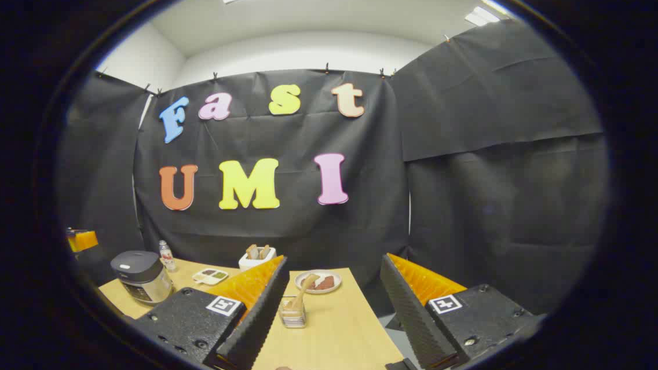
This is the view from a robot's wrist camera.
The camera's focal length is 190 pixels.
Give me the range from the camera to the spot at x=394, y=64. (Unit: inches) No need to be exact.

It's roughly 48in from the lens.

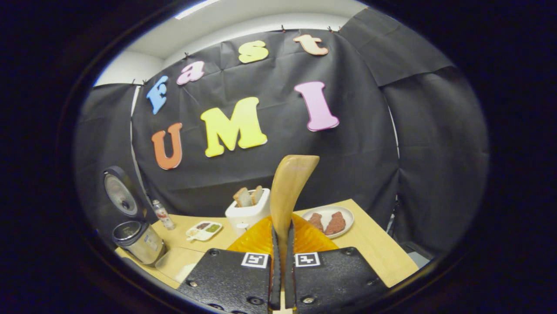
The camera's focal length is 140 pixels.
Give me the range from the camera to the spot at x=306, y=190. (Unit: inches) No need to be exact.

It's roughly 27in from the lens.

